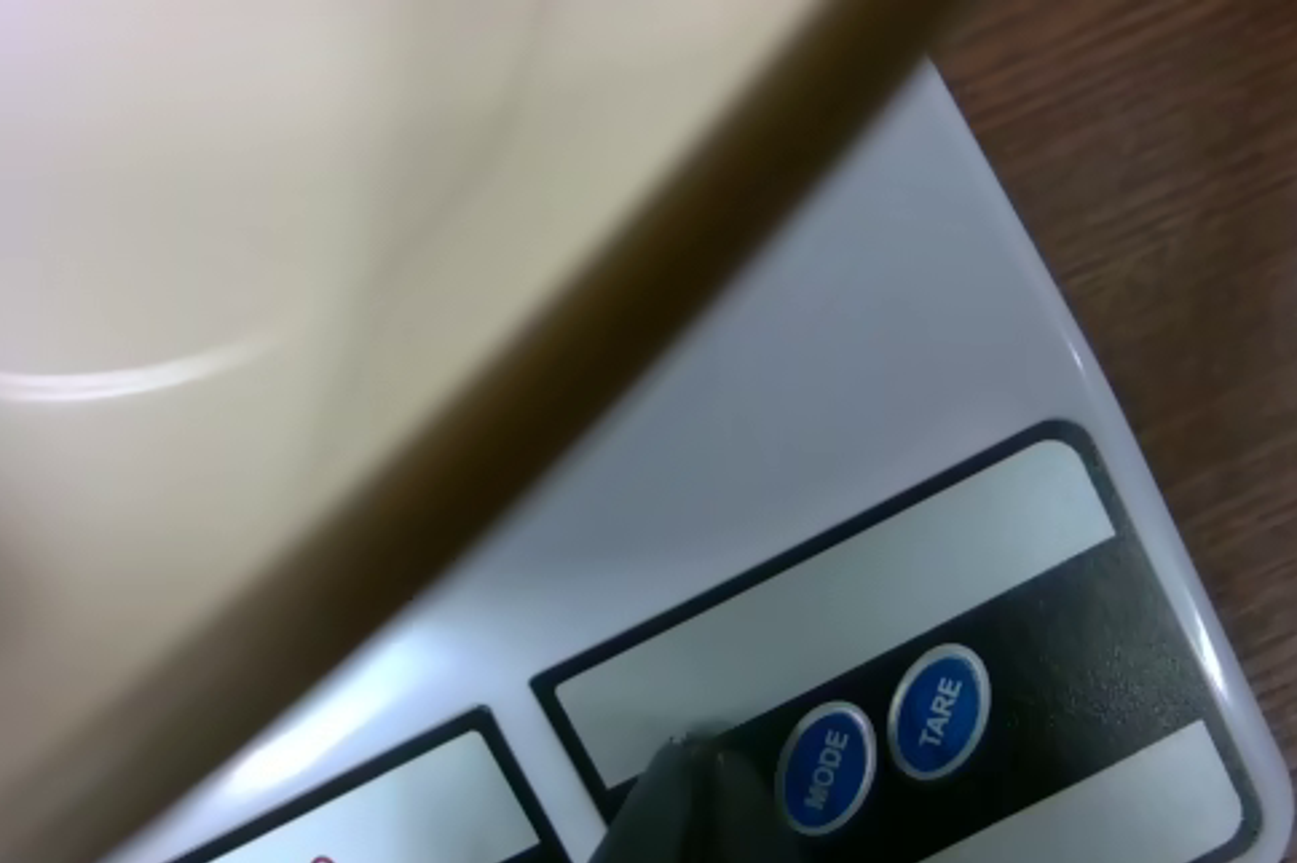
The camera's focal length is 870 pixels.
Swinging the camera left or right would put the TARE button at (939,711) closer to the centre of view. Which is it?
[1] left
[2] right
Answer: [2]
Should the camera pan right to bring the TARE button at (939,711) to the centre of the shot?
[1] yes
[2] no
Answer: [1]
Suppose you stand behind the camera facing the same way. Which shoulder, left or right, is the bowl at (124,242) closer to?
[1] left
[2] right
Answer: [1]
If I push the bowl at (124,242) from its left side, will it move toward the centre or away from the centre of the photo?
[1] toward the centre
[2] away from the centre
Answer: [1]
